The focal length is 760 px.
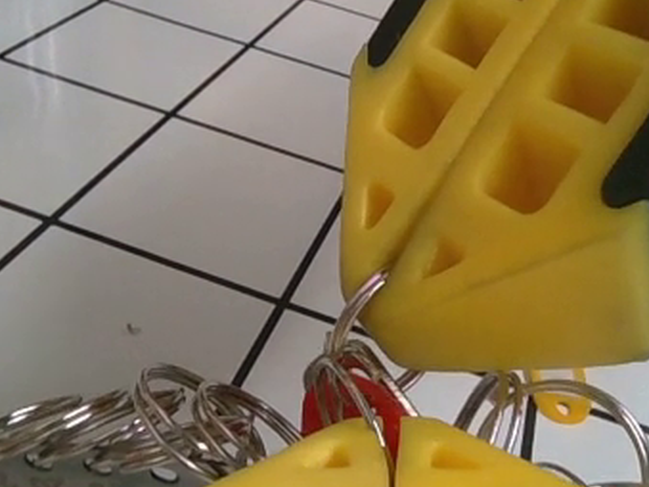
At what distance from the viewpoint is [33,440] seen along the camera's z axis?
23.9cm

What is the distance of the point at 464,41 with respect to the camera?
0.106 metres

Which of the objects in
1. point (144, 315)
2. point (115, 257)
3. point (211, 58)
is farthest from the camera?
point (211, 58)

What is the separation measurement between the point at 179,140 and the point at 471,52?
0.926 ft

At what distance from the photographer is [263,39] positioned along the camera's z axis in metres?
0.477

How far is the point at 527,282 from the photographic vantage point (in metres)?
0.088

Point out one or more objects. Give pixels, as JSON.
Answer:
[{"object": "red-headed keys", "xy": [378, 405]}]

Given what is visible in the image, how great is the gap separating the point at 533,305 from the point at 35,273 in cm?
23.7

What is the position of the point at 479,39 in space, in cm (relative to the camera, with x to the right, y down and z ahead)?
(2.2, -2.9, 10.3)

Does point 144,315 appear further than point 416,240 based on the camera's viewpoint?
Yes

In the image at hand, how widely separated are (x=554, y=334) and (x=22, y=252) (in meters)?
0.246

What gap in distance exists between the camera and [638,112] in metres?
0.081

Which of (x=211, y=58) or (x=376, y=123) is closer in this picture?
(x=376, y=123)

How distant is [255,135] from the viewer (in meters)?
0.388

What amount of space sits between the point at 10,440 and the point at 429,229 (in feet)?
0.613

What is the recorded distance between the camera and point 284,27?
49.5 centimetres

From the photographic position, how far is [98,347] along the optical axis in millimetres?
267

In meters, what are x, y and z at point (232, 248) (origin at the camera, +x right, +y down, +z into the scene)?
(-0.037, 0.001, 0.317)
